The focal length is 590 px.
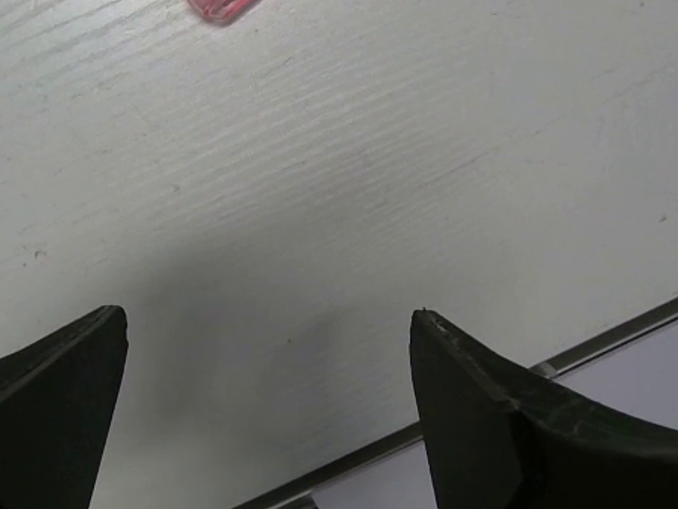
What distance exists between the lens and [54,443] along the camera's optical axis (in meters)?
0.102

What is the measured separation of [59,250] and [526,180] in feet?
0.578

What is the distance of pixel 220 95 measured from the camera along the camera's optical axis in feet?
0.656

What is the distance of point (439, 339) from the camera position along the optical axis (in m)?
0.122

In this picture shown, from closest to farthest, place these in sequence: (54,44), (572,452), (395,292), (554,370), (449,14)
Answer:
(572,452), (54,44), (449,14), (395,292), (554,370)

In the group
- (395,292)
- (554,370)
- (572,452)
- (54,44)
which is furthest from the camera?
(554,370)

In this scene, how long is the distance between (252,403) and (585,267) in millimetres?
146

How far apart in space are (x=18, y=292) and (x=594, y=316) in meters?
0.229

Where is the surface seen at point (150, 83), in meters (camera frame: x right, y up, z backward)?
(-0.064, 0.058, -0.194)

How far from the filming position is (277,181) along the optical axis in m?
0.212

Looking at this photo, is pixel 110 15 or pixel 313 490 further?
pixel 313 490

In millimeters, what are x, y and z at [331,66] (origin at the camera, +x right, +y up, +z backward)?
(-3, 65, -204)

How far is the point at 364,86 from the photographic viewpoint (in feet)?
0.685

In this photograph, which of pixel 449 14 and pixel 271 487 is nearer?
pixel 449 14

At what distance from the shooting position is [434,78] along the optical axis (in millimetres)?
213

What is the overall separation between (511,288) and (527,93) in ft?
0.248

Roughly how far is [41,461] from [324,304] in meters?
0.141

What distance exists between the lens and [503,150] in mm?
225

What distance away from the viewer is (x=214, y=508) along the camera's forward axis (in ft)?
0.810

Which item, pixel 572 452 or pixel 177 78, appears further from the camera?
pixel 177 78

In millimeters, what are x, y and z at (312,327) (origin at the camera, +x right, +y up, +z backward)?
(-11, -28, -231)

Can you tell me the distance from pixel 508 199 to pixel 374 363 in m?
0.083

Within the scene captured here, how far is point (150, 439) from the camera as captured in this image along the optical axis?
23.2 cm
